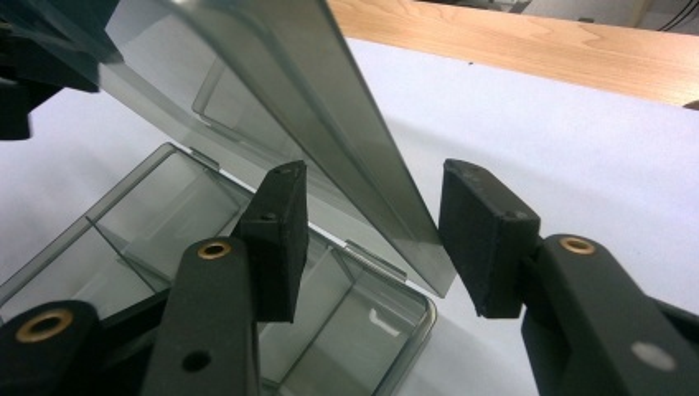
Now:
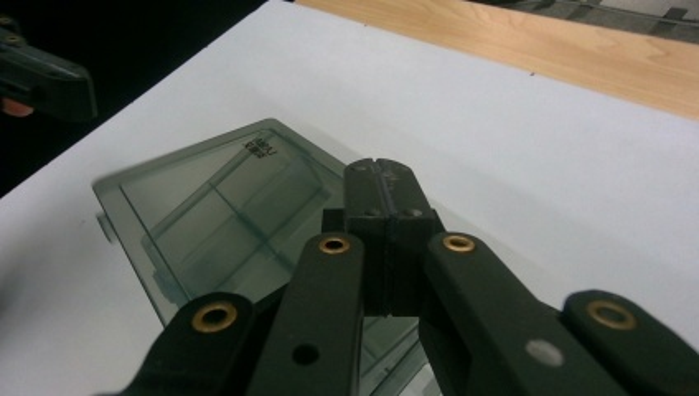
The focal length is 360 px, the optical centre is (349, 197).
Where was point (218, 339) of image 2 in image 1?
on the gripper
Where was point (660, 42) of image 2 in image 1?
[592, 27]
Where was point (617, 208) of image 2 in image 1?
[584, 202]
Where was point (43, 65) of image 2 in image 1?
moved
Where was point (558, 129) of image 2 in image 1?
[506, 119]
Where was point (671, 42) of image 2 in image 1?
[603, 26]
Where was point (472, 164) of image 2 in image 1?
[416, 166]
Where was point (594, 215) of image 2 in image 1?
[560, 212]
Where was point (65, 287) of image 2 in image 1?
out of view
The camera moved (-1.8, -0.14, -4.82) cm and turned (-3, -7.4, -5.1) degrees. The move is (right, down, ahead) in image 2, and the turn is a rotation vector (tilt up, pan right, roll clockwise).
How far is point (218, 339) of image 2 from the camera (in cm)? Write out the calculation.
Same point in image 1: it moves with the camera, so can't triangulate
Estimated depth ≈ 5.3 cm
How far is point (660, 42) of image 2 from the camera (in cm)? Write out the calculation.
Same point in image 1: (592, 27)
Lens distortion: small
Without the rotation = (592, 27) rotated by (3, 7.4, 5.1) degrees = (693, 11)
Disparity in x = 693 - 660 = 33 px
Pixels from centre = 693 - 349 = 344 px
Depth = (focal length · move right - pixels from centre · move ahead) / disparity = (360 · (-1.8) - 344 · (-4.82)) / 33 = (-648 - (-1658.08)) / 33 = 1010.08 / 33 = 30.6 cm
